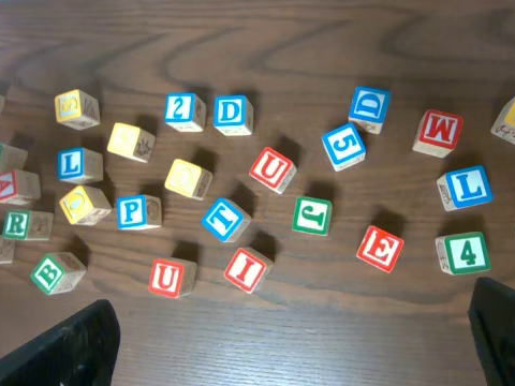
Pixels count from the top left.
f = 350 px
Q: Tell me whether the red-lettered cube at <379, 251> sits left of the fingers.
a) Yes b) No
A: b) No
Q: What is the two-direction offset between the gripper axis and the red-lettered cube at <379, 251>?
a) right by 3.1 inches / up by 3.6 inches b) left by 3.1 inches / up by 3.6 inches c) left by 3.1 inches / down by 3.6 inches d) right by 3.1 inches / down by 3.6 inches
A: d) right by 3.1 inches / down by 3.6 inches
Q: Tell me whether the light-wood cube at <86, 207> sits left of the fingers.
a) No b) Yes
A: b) Yes
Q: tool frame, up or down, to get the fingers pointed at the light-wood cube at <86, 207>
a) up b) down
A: b) down
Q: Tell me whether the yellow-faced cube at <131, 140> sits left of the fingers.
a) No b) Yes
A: b) Yes
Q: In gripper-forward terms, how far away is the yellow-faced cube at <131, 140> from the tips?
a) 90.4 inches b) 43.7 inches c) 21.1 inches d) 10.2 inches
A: d) 10.2 inches
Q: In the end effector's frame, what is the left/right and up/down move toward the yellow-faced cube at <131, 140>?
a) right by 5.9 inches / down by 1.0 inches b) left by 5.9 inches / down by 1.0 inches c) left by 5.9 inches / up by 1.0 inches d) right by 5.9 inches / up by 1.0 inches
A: b) left by 5.9 inches / down by 1.0 inches
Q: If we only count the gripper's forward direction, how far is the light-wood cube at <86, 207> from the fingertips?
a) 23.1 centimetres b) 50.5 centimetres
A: a) 23.1 centimetres
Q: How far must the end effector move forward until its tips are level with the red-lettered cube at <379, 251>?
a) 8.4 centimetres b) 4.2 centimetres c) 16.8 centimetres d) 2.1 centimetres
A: c) 16.8 centimetres
